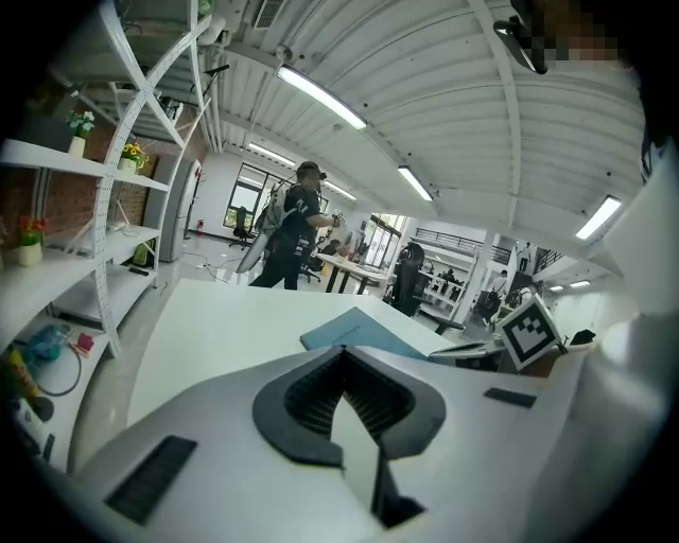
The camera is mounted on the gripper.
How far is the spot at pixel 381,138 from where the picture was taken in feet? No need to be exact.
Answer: 7 feet from the camera.
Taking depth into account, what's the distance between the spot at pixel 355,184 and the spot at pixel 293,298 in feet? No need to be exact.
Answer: Estimated: 15 feet.
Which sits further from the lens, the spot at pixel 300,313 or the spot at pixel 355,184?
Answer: The spot at pixel 355,184 sits farther back.
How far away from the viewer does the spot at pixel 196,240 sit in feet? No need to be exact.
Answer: Depth: 11 feet.
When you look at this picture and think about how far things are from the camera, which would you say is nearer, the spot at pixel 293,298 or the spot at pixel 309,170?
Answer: The spot at pixel 293,298 is closer to the camera.
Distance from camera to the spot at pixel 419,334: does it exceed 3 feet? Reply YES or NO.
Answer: NO
